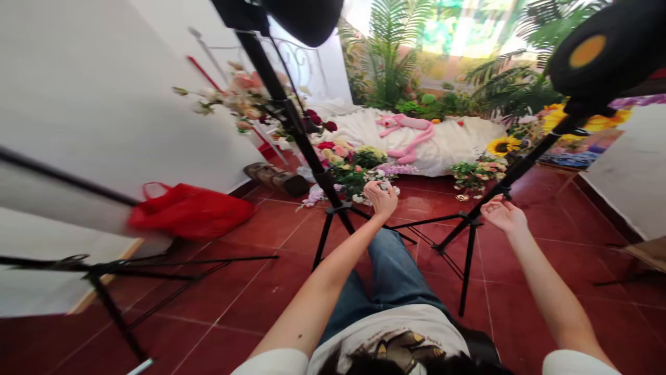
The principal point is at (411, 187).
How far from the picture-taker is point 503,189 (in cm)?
50.0

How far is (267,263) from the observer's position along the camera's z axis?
106.9 cm

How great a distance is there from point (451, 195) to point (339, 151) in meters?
1.194

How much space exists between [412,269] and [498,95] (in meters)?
1.550

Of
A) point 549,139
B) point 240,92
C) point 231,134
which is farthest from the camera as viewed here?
point 231,134

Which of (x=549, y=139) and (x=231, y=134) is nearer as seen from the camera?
(x=549, y=139)

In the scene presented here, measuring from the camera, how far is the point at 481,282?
1059 millimetres

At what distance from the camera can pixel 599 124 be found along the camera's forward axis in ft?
2.899

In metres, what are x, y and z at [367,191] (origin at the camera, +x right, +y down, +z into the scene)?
(-0.123, 0.015, 0.466)

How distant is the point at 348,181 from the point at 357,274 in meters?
0.771

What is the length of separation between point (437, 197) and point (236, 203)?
1649 millimetres

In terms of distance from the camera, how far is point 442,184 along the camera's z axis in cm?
194.3

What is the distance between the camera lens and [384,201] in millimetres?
460

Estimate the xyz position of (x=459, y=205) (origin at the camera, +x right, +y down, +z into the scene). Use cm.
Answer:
(46.7, 23.6, 162.1)

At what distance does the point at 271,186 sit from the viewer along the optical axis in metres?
1.488

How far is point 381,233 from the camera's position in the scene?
0.638m

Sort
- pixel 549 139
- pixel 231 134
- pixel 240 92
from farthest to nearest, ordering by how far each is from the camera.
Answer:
pixel 231 134, pixel 240 92, pixel 549 139

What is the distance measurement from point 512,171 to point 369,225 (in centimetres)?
41.8

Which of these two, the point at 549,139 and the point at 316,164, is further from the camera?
the point at 316,164

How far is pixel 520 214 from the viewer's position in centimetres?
41.9

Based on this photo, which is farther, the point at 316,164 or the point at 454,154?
the point at 454,154

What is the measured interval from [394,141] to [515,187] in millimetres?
2021

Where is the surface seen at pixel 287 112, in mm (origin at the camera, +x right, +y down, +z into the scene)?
(-219, -176, 293)
